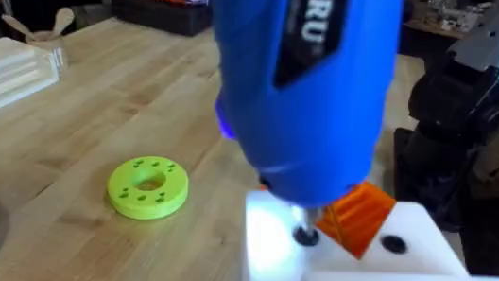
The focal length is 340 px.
width of the lime-green disc at <147, 185> in scene ... 8.8cm
the lime-green disc at <147, 185> depth ... 40.2cm
